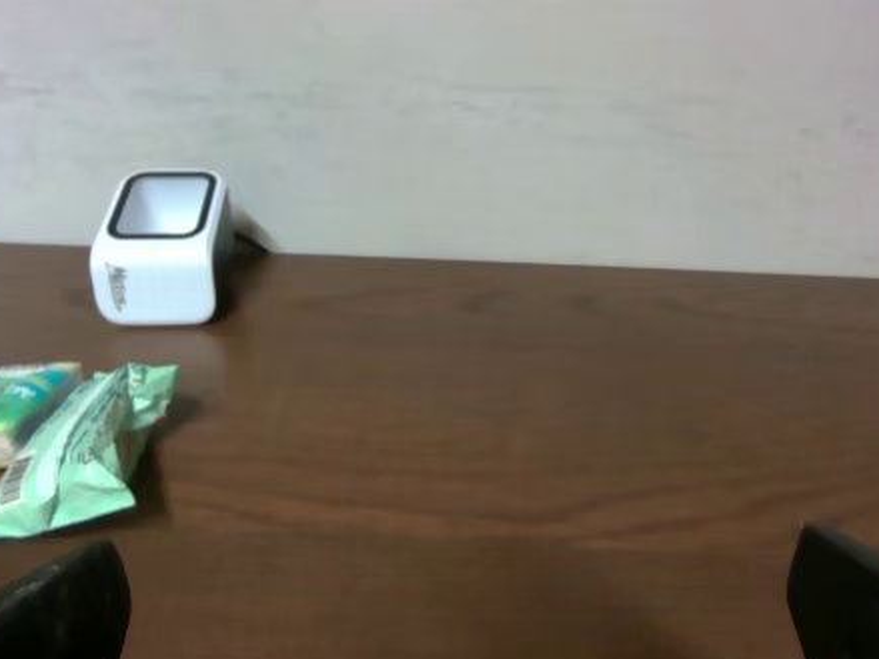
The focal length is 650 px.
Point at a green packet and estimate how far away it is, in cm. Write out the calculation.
Position in the image: (63, 483)
Edges: (28, 535), (170, 367)
Size in pixels = sqrt((170 - 28)^2 + (535 - 367)^2) = 220 px
True size: about 10.6 cm
Distance = focal length * true size / size in pixels = 650 * 10.6 / 220 = 31.3 cm
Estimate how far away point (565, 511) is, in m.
0.33
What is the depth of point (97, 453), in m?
0.30
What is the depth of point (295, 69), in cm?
52.0
